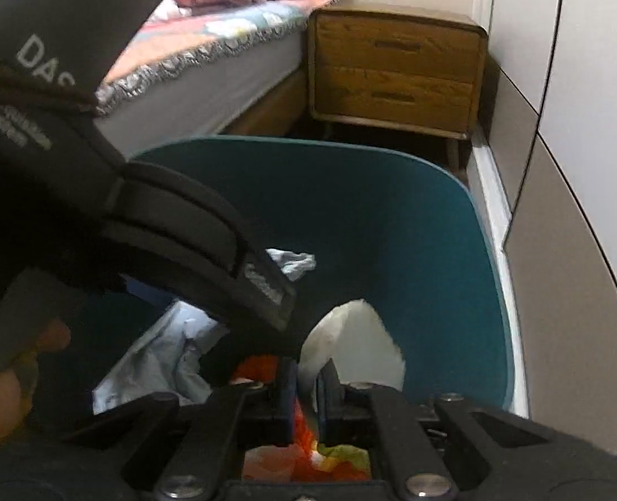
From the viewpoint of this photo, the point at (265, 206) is 30.4 centimeters away.
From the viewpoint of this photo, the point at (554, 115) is 52.8 centimeters away.
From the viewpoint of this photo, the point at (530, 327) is 53.9 centimeters away.
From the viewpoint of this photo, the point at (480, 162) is 104.1 centimeters away.
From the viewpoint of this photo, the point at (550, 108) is 54.7 centimeters away.
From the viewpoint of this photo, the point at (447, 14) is 108.1 centimeters away.
